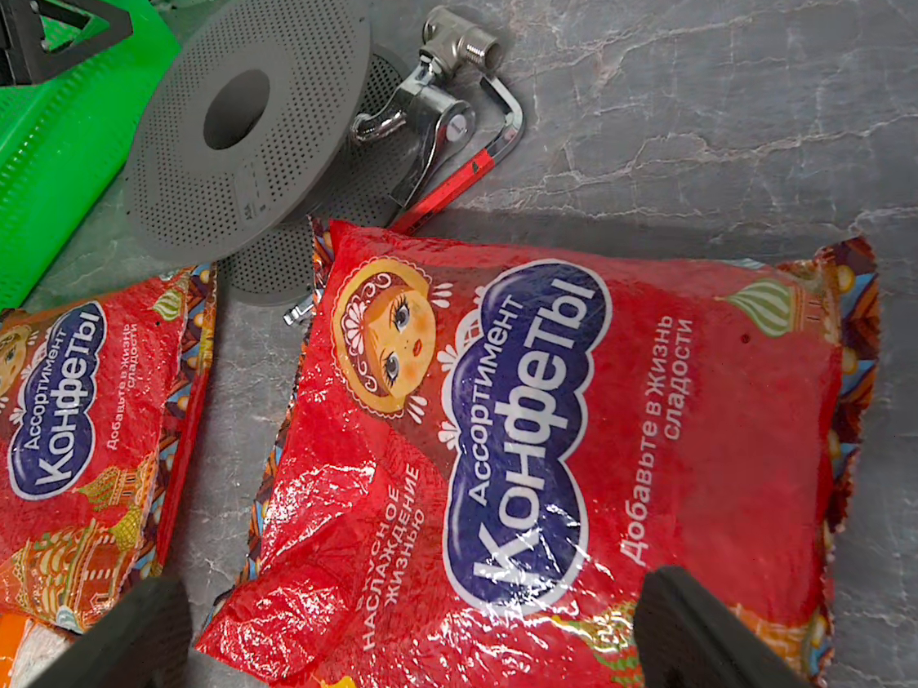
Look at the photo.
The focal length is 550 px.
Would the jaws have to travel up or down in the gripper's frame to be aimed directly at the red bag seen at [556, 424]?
Move the gripper down.
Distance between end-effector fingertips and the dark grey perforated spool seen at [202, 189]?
I estimate 29.5 centimetres.
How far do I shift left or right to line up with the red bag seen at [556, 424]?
4.9 centimetres to the right, more or less.
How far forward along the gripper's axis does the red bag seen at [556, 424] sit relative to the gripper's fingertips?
It's 9.2 centimetres.
